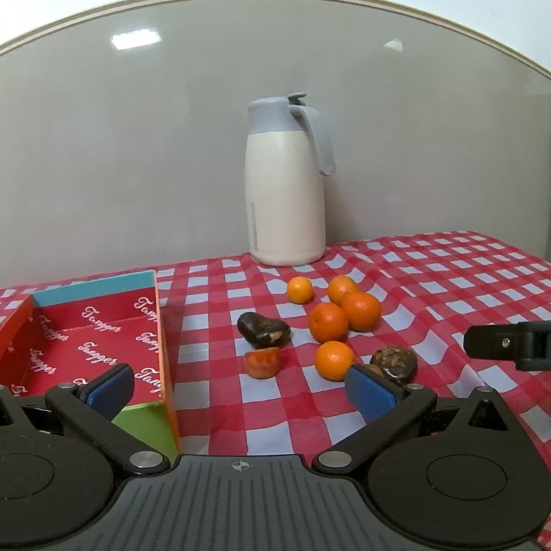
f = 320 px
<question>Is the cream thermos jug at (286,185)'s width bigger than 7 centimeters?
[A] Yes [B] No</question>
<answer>[A] Yes</answer>
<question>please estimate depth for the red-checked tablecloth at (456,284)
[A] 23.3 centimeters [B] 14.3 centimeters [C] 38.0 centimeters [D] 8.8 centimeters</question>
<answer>[C] 38.0 centimeters</answer>
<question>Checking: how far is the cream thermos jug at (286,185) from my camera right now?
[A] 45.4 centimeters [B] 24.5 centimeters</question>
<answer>[A] 45.4 centimeters</answer>
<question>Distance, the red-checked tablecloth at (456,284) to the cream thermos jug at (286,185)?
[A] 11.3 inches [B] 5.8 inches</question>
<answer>[A] 11.3 inches</answer>
